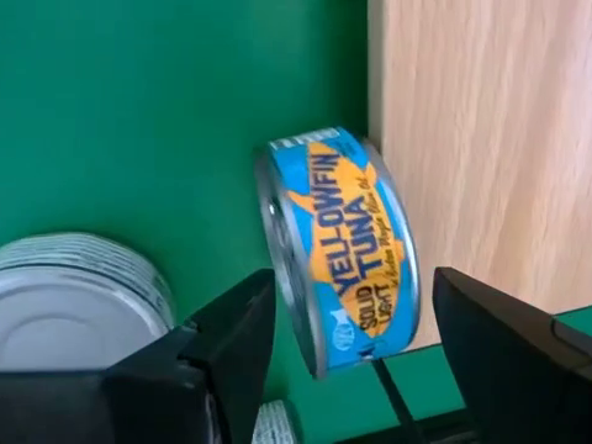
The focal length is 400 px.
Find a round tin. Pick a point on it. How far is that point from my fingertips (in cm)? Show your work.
Where the fingertips would meet: pixel (349, 289), depth ≈ 10.9 cm
Round tin: pixel (334, 222), depth ≈ 10.9 cm
Ahead = object depth − fingertip depth = 10.9 − 10.9 = 0.0 cm
Right of the fingertips ≈ -0.4 cm
Down from the fingertips ≈ -1.8 cm
Distance = √(ahead² + right² + down²) = √(0.0² + (-0.4)² + (-1.8)²) = 1.8 cm
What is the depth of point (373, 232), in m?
0.110
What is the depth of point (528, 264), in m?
0.180
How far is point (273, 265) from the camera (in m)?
0.195
